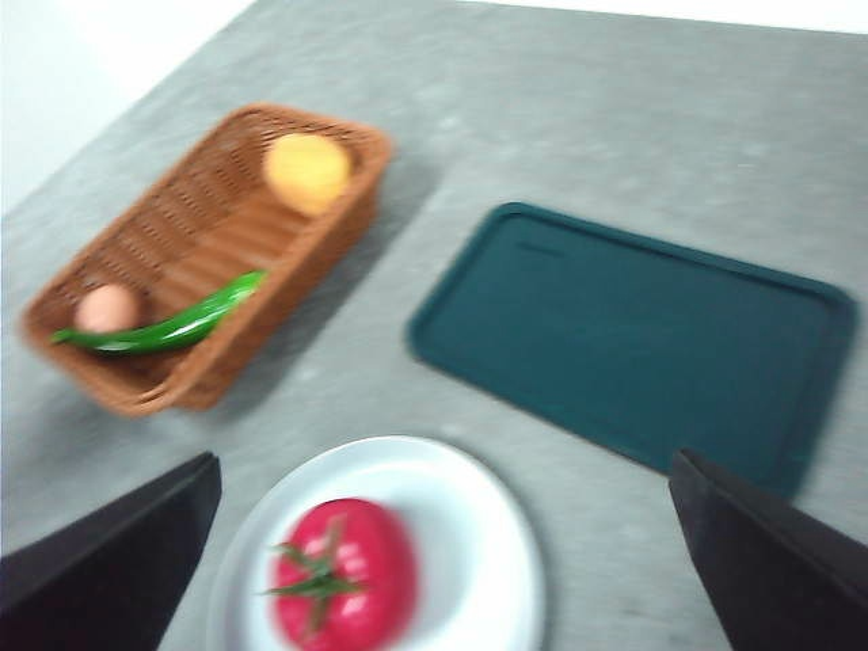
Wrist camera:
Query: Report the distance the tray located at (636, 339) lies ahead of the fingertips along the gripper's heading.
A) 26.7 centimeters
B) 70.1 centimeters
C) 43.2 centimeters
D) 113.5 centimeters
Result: A) 26.7 centimeters
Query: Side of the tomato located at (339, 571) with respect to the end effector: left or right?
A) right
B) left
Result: B) left
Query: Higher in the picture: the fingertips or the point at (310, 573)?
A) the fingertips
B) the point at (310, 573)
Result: A) the fingertips
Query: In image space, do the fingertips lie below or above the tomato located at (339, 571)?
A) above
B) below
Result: A) above
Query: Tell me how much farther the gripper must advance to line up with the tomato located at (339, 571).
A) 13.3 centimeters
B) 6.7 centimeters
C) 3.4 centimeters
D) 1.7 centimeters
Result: A) 13.3 centimeters
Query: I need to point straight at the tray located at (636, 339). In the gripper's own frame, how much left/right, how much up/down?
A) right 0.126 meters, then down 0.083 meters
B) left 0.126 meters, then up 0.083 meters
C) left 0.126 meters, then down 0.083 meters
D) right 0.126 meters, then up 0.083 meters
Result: A) right 0.126 meters, then down 0.083 meters
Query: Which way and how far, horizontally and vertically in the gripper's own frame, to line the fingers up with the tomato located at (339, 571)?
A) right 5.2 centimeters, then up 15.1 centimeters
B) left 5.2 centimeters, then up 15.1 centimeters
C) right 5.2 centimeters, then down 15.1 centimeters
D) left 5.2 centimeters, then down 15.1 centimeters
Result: D) left 5.2 centimeters, then down 15.1 centimeters
